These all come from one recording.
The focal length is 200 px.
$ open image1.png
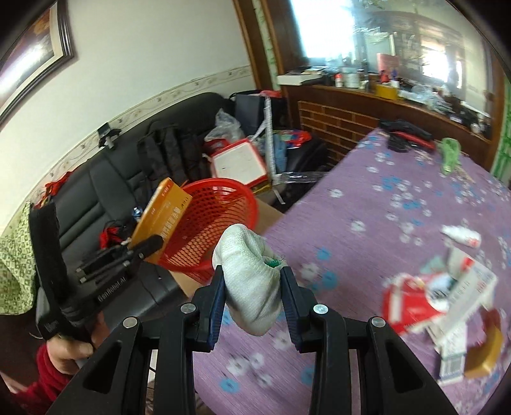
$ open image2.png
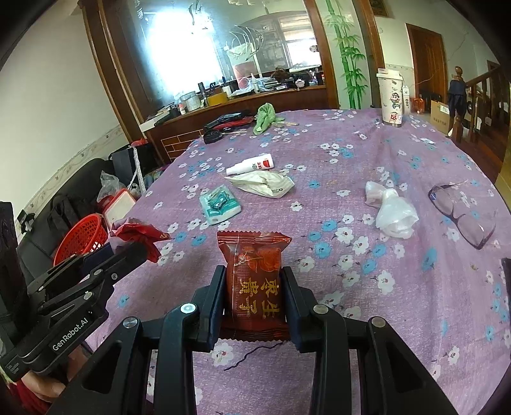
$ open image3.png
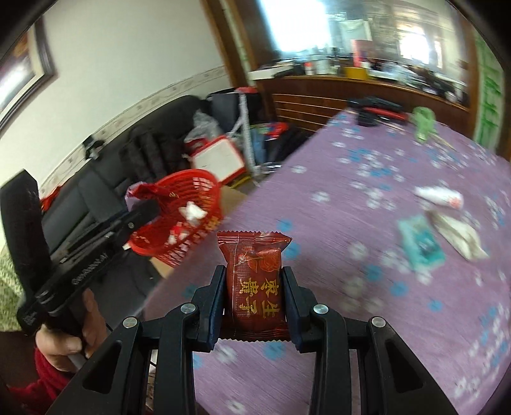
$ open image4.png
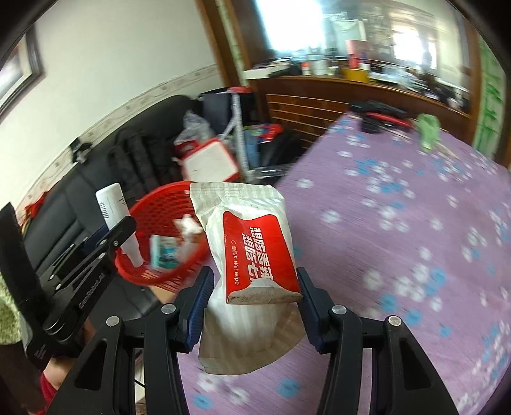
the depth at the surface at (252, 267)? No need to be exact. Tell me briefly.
I'd say 95 millimeters.
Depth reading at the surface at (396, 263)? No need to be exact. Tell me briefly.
The surface at (396, 263) sits about 197 millimeters away.
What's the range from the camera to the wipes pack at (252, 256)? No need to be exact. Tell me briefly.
100 millimeters.
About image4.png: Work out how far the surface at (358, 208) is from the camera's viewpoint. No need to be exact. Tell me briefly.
About 269 millimeters.
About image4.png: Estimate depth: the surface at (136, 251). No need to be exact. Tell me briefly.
Estimated at 195 millimeters.
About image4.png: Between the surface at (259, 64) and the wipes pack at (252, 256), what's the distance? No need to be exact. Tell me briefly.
They're about 1239 millimeters apart.
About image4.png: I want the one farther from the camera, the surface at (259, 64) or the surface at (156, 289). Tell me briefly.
I'd go with the surface at (259, 64).
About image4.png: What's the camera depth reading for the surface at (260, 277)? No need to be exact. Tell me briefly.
92 millimeters or so.
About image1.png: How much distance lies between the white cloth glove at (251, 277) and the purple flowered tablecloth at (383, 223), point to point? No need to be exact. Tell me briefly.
Best guess: 284 millimeters.
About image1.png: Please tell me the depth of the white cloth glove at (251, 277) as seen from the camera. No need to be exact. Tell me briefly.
Its depth is about 100 millimeters.
